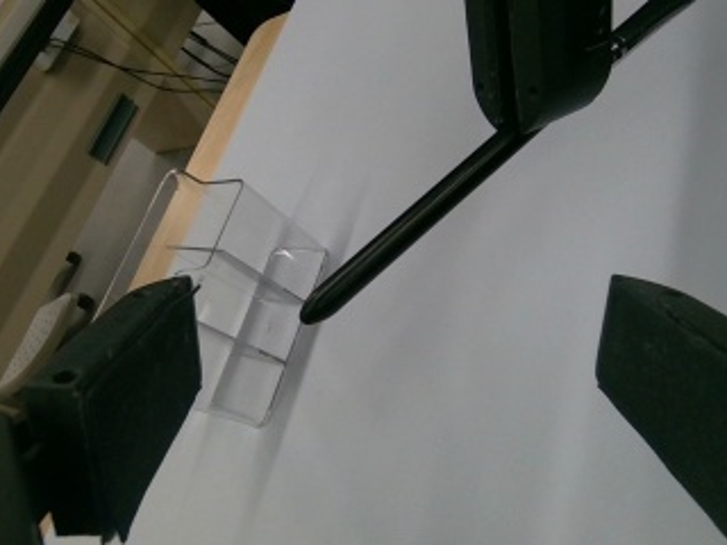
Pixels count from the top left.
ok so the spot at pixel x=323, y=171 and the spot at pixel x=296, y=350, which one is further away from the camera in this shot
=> The spot at pixel x=323, y=171.
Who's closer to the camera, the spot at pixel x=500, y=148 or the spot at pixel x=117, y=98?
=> The spot at pixel x=500, y=148.
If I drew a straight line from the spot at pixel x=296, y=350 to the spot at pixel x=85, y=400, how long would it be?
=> 260 mm.
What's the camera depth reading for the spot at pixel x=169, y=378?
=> 81 mm.
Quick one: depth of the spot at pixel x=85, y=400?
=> 60 mm.
